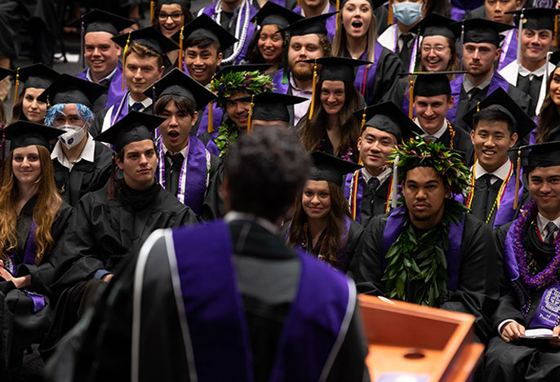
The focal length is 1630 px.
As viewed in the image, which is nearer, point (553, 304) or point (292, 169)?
point (292, 169)

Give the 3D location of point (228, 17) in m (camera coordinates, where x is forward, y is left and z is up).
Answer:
(16.41, 0.51, 1.74)

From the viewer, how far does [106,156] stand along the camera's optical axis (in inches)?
476

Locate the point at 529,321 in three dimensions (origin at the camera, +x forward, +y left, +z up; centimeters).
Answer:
(909, -139, -73)

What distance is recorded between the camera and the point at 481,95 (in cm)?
1337

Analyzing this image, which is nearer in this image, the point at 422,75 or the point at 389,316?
the point at 389,316

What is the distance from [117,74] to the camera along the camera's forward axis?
14.8 m

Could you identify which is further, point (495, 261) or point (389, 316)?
point (495, 261)

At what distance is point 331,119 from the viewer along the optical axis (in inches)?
483

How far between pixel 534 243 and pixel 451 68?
15.1 feet

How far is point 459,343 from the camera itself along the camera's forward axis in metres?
4.98

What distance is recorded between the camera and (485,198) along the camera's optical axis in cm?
1101

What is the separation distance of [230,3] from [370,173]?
5.60 metres

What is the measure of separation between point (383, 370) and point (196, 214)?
6587 mm

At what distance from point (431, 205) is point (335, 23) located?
7085 millimetres

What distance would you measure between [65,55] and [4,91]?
10.7 feet

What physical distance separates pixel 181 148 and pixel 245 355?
7.98 meters

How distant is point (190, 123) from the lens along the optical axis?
11.9 m

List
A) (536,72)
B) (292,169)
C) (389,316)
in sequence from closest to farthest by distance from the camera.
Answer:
1. (292,169)
2. (389,316)
3. (536,72)

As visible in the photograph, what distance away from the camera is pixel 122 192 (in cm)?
1042

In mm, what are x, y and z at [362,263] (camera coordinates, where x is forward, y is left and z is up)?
(9516, -483, -421)

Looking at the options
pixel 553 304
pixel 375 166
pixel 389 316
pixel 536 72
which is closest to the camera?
pixel 389 316

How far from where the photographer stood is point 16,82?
13.9 meters
